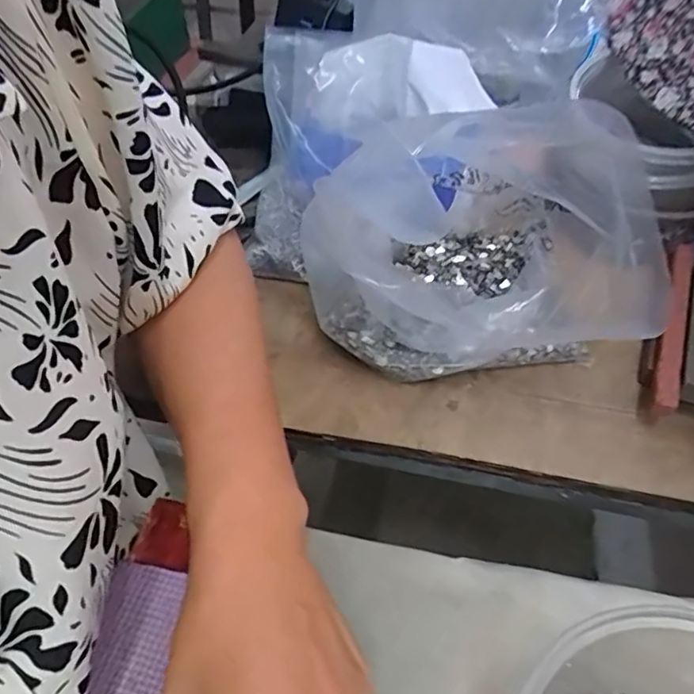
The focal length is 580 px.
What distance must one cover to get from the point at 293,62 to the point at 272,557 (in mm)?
332

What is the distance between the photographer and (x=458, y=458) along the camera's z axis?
0.328 metres

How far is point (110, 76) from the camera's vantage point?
19.9 centimetres

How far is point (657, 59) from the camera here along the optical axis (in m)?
0.354

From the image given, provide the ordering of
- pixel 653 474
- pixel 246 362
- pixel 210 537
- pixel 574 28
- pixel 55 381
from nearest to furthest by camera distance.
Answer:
pixel 55 381, pixel 210 537, pixel 246 362, pixel 653 474, pixel 574 28

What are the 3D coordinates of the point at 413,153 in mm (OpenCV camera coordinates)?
(43, -125, 375)

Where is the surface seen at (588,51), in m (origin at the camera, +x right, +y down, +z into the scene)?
(0.158, -0.193, 0.379)

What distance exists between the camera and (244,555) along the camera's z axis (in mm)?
217

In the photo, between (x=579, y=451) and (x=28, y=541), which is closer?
(x=28, y=541)

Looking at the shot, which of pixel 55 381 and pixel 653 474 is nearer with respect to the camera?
pixel 55 381

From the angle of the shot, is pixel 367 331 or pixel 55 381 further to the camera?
pixel 367 331

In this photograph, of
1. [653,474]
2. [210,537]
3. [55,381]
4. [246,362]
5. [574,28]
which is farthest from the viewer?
[574,28]

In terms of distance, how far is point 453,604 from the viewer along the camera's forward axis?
30.3 cm

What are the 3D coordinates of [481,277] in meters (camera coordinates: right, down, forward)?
(0.089, -0.046, 0.383)

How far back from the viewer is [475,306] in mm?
354

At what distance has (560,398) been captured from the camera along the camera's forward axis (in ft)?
1.141

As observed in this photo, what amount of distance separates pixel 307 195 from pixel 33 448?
0.279 metres

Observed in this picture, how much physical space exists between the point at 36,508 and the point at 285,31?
0.340 meters

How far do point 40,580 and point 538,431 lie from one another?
25.8 centimetres

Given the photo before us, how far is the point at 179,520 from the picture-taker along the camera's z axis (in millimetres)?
339

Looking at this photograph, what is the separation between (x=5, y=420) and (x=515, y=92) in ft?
1.127

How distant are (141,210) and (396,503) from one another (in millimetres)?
332

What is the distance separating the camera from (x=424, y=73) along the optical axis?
365 millimetres
